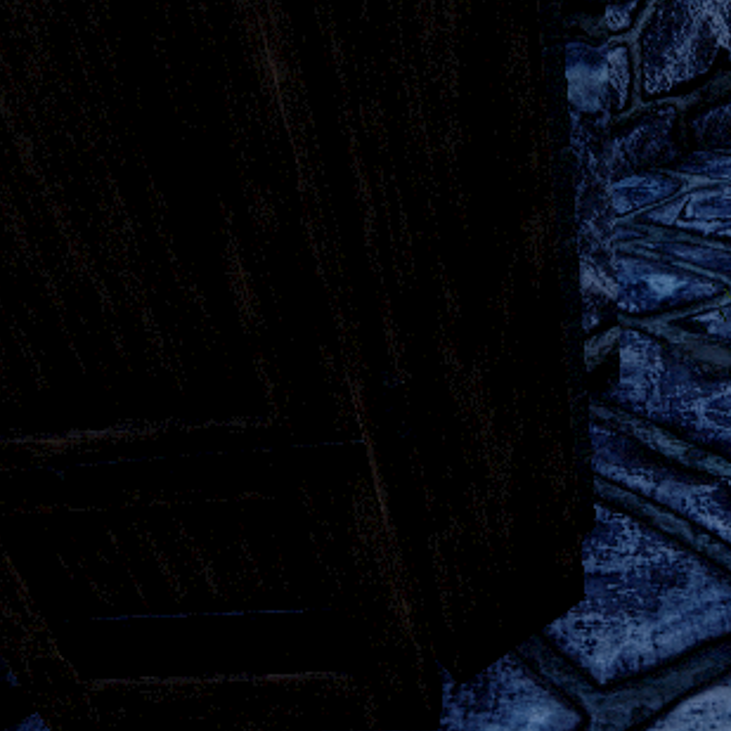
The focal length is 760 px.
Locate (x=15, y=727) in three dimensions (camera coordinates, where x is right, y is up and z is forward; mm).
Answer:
(-744, -790, 1731)

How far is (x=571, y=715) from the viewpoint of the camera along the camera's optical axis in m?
1.42

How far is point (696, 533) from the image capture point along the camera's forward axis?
1.76 meters

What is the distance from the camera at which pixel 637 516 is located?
186 cm

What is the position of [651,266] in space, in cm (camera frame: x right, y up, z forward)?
(126, 43, 318)

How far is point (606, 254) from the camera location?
2188mm

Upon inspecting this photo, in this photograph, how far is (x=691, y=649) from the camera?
1.48m

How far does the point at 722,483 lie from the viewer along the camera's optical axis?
189 centimetres

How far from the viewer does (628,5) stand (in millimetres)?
3927

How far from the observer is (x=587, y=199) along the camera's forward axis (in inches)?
81.1

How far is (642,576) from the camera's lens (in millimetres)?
1684

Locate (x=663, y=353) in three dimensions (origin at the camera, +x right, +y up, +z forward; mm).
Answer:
(1047, 38, 2523)
